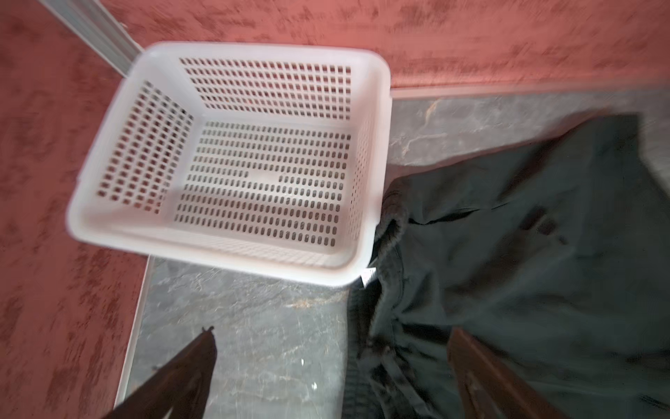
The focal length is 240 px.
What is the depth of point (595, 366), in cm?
26.6
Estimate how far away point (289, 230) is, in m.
0.347
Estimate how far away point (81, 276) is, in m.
0.309
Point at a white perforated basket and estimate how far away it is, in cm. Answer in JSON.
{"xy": [231, 173], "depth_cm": 38.1}
